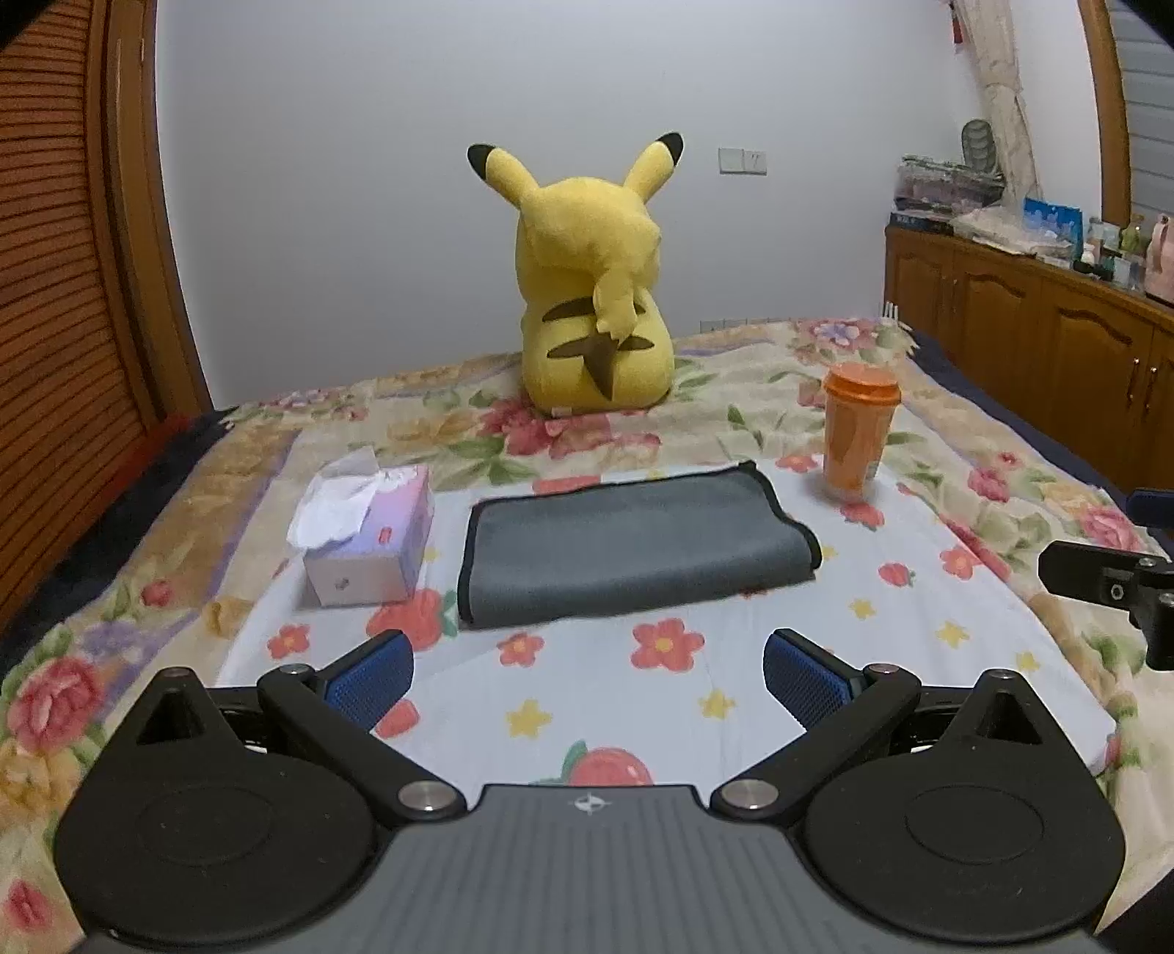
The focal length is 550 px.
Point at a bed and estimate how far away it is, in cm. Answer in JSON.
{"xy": [1028, 470], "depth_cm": 59.5}
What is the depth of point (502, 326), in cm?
173.2
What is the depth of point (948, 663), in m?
0.34
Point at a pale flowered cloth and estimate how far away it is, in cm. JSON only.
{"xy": [734, 660], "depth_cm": 37.4}
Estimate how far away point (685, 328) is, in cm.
182.0
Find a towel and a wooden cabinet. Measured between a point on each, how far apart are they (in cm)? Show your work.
Towel: pixel (630, 543), depth: about 48.2 cm
Wooden cabinet: pixel (1028, 309), depth: about 107.9 cm
Gap across the image: about 131.1 cm
Depth gap = 107.9 - 48.2 = 59.7 cm
Distance = sqrt(gap across the image^2 + depth gap^2) = sqrt(131.1^2 + 59.7^2) = 144.1 cm
